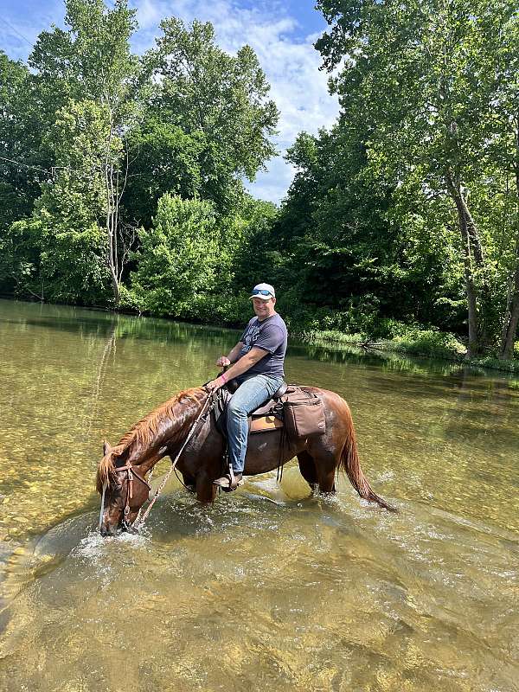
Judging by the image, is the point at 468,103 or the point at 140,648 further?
the point at 468,103

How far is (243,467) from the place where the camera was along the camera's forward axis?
5.01 m

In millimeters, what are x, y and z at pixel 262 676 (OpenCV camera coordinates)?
(19, 2074, 2977)

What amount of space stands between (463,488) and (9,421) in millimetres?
7179

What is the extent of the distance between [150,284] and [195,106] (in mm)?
22617

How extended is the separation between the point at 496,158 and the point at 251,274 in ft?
83.5

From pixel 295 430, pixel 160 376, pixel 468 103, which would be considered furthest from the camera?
pixel 468 103

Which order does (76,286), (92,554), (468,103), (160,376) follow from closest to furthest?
(92,554), (160,376), (468,103), (76,286)

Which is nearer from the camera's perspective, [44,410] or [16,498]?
[16,498]

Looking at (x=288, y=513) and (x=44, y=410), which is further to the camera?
(x=44, y=410)

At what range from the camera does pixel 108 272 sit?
44875mm

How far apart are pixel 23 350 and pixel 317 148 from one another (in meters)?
33.4

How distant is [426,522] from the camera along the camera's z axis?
18.1ft

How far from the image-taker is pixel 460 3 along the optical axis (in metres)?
20.2

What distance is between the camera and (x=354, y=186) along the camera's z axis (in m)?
28.8

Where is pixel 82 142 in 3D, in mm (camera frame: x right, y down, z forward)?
(-14689, -16916, 39438)

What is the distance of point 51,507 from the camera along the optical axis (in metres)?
5.18

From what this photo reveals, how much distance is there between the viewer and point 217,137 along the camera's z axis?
49.2 m

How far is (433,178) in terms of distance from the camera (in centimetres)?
2238

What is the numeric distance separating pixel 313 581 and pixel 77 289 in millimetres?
47721

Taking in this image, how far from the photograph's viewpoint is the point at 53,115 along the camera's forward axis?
150 feet

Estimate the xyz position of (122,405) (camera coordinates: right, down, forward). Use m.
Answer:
(-2.75, 1.19, 9.54)

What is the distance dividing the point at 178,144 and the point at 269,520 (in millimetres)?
45789
